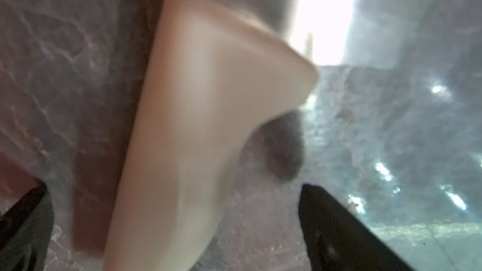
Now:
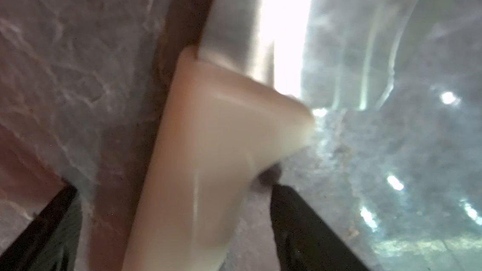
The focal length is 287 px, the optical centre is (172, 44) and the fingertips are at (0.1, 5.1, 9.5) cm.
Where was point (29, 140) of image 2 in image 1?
[5, 102]
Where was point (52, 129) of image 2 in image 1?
[29, 89]
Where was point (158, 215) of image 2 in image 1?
[144, 180]
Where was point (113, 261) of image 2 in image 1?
[101, 237]
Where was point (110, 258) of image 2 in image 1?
[98, 234]
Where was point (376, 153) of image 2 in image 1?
[379, 118]
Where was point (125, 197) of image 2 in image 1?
[112, 166]
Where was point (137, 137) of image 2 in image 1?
[124, 98]
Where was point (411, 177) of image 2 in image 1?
[413, 146]
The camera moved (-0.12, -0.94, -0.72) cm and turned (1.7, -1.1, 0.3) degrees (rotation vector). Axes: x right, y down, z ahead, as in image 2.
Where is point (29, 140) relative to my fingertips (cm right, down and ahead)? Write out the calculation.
In image 1: (5, 102)
Lens distortion: small, but non-square pixels can throw off triangulation
Estimated depth ≈ 8.4 cm
Right of the camera ≈ -4.2 cm
Down from the camera ≈ 2.6 cm
From the fingertips = (right, down, depth) - fingertips = (-4.2, 2.6, 8.4) - (0.1, 5.1, 9.5) = (-4.3, -2.5, -1.1) cm
Between the fingers? no
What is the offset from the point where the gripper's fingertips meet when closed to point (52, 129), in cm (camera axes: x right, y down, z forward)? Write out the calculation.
In image 1: (29, 89)
Lens distortion: small, but non-square pixels can throw off triangulation
Estimated depth ≈ 8.2 cm
Right of the camera = (x - centre x) * depth / focal length = (52 - 172) * 8.2 / 287 = -3.4 cm
Down from the camera = (y - centre y) * depth / focal length = (129 - 44) * 8.2 / 287 = 2.4 cm
From the fingertips = (right, down, depth) - fingertips = (-3.4, 2.4, 8.2) - (0.1, 5.1, 9.5) = (-3.5, -2.7, -1.3) cm
Between the fingers? no
